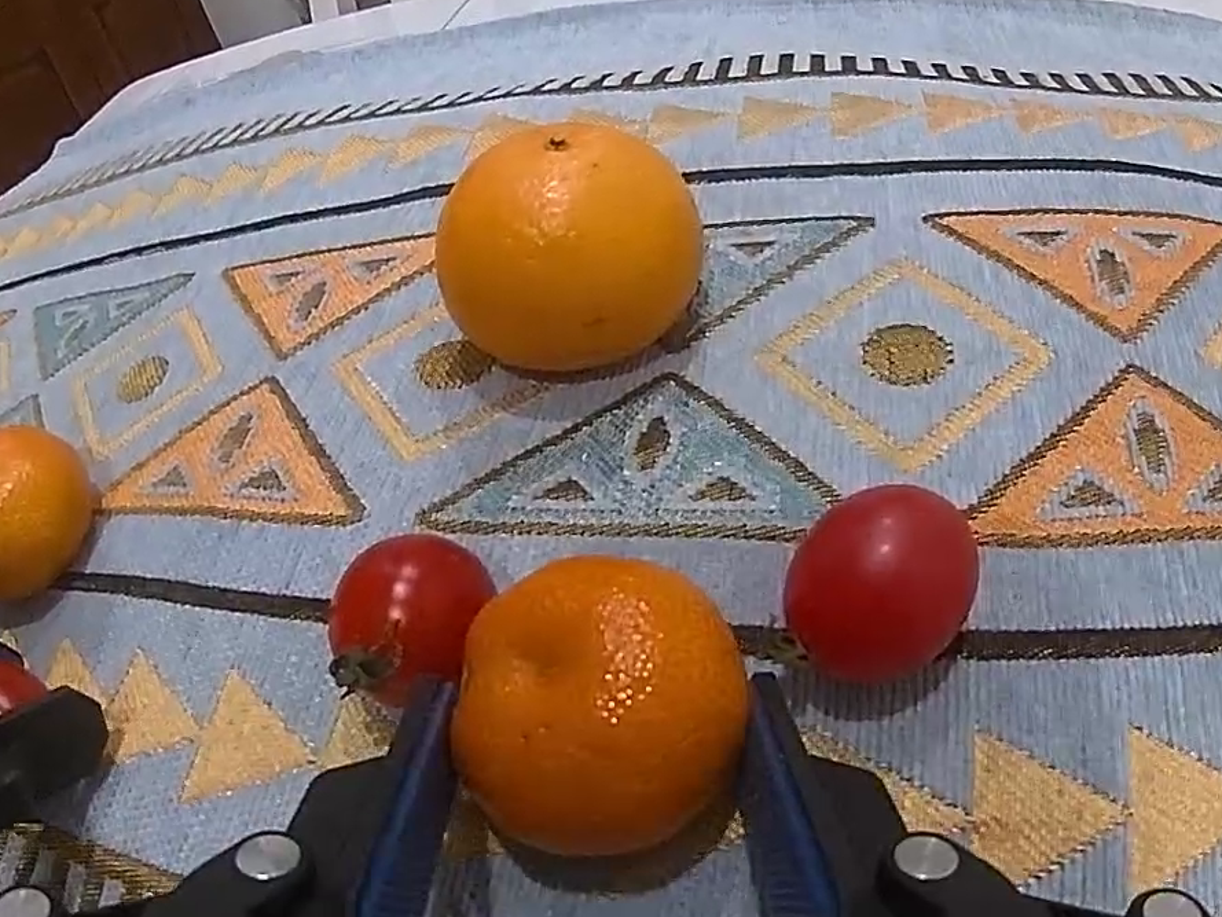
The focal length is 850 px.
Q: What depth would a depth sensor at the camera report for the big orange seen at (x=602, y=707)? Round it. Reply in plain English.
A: The depth at the big orange seen at (x=602, y=707) is 10 centimetres.
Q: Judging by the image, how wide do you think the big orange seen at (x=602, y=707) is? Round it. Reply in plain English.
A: Edge to edge, the big orange seen at (x=602, y=707) spans 4 centimetres.
